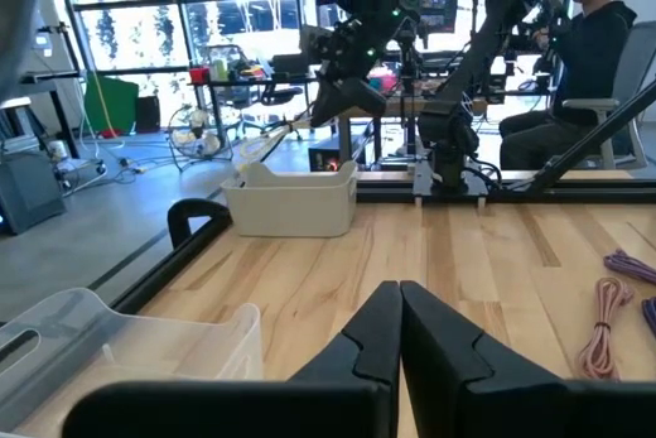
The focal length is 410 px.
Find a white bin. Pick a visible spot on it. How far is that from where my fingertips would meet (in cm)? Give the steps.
Where the fingertips would meet: pixel (401, 303), depth ≈ 11.0 cm
White bin: pixel (283, 206), depth ≈ 59.9 cm
Ahead = object depth - fingertip depth = 59.9 - 11.0 = 48.9 cm
Right of the fingertips ≈ -12.8 cm
Down from the fingertips ≈ -5.6 cm
Total distance = √(ahead² + right² + down²) = √(48.9² + (-12.8)² + (-5.6)²) = 50.9 cm
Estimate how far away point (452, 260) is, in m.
0.540
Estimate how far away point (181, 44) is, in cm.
385.7
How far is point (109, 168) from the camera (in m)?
3.822
